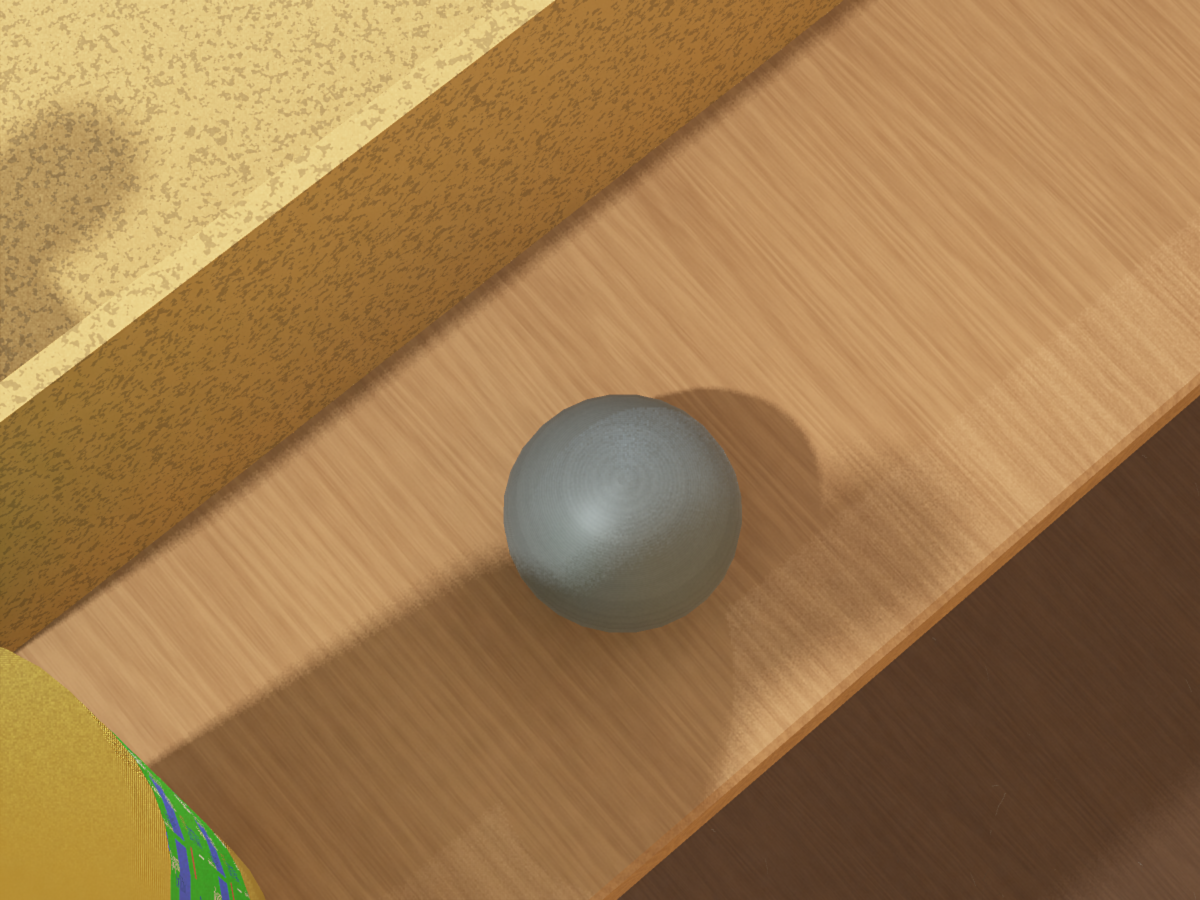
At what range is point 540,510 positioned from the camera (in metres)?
0.549

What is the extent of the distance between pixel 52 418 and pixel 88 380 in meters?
0.011

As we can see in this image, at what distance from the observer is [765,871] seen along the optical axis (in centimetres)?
120.6

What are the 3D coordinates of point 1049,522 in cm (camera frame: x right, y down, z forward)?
(11.6, 1.9, 62.2)

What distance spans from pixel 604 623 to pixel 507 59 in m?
0.133

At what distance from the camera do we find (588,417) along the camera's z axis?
1.821 feet

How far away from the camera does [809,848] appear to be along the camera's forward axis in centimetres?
121.0

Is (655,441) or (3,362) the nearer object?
(655,441)

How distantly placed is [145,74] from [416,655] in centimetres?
17.3

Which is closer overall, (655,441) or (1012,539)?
(655,441)

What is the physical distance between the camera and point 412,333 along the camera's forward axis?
2.003 feet

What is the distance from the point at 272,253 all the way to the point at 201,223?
0.382ft

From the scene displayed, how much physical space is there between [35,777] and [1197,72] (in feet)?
1.288

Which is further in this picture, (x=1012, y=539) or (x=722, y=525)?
(x=1012, y=539)

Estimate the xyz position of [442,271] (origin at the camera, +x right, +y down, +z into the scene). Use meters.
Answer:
(-0.039, -0.044, 0.590)

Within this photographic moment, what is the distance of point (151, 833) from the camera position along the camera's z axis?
409 millimetres

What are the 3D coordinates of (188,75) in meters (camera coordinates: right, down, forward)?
(-0.108, -0.099, 0.632)

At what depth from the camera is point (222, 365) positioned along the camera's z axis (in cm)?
53.9

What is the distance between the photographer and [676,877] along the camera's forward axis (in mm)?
1205

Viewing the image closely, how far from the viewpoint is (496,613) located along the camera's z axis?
23.31 inches

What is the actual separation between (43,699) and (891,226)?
304 millimetres
